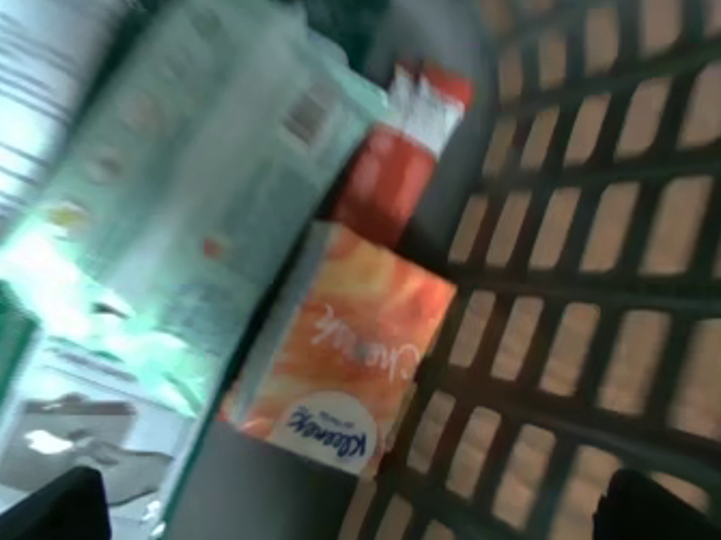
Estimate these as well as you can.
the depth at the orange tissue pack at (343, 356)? about 22.5 cm
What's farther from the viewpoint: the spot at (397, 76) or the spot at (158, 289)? the spot at (397, 76)
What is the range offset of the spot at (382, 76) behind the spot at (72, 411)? about 4.0 cm
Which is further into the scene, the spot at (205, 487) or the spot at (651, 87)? the spot at (205, 487)
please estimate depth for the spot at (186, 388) about 22.3 cm
